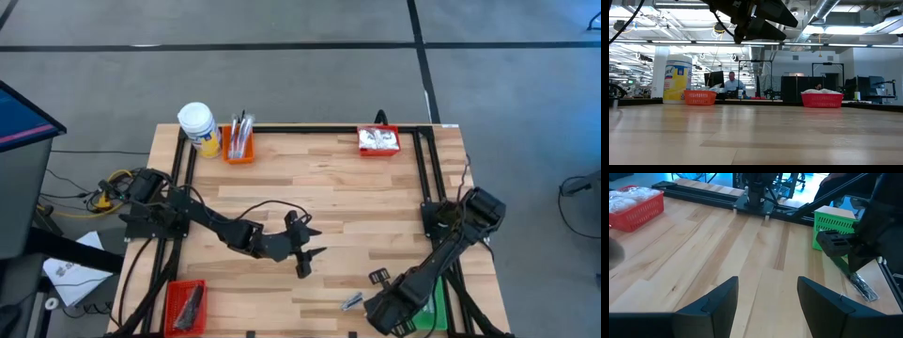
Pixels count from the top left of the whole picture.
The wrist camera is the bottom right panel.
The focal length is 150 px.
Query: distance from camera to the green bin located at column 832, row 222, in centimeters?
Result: 42.7 centimeters
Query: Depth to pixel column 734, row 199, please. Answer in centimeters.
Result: 53.9 centimeters
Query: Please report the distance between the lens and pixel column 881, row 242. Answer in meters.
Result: 0.233 meters
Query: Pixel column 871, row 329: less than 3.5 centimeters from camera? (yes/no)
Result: no
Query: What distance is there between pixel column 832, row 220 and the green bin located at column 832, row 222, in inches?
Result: 0.3 inches
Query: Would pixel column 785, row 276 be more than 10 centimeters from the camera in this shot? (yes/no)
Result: yes
